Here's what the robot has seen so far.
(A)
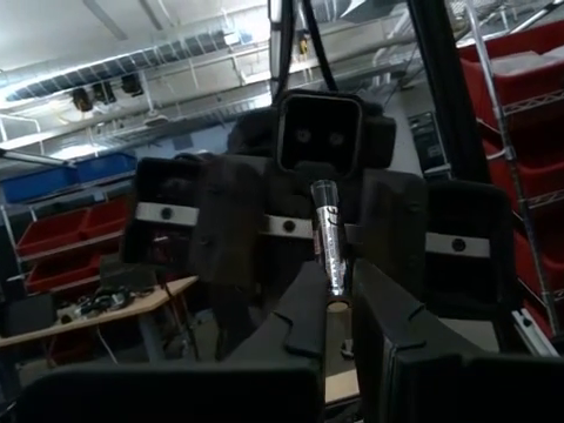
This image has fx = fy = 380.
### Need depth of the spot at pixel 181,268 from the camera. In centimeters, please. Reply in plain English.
The distance between the lens and the spot at pixel 181,268 is 18.9 cm.

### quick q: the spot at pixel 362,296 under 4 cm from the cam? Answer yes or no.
No

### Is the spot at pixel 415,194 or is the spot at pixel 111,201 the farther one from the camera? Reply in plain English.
Of the spot at pixel 415,194 and the spot at pixel 111,201, the more remote from the camera is the spot at pixel 111,201.

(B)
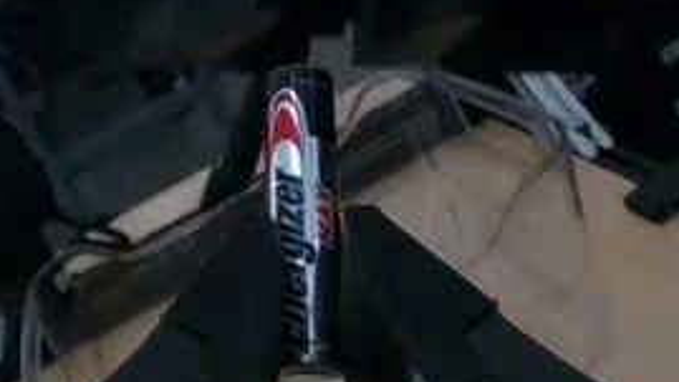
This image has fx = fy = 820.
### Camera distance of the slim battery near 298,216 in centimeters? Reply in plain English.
The z-distance from the camera to the slim battery near 298,216 is 10.3 cm.

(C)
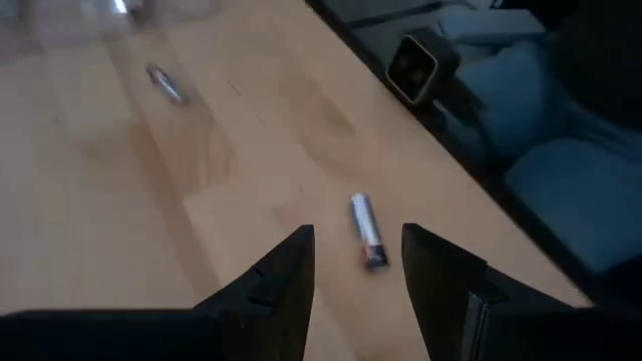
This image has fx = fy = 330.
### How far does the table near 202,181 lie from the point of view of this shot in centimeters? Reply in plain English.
The table near 202,181 appears at a camera distance of 21.4 cm.

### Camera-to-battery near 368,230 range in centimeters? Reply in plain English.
The battery near 368,230 sits 20.3 cm from the camera.

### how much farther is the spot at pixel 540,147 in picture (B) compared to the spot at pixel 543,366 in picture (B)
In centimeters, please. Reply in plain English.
Relative to the camera, the spot at pixel 540,147 in picture (B) is deeper than the spot at pixel 543,366 in picture (B) by 48.8 cm.

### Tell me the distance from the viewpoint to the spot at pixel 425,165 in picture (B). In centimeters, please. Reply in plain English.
The camera is separated from the spot at pixel 425,165 in picture (B) by 59.7 cm.

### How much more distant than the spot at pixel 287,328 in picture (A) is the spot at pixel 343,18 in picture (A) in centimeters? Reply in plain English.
The depth gap between the spot at pixel 287,328 in picture (A) and the farther spot at pixel 343,18 in picture (A) is 356.2 cm.

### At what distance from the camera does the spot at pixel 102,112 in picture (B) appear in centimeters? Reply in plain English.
Looking through the camera, the spot at pixel 102,112 in picture (B) is about 322.4 cm away.

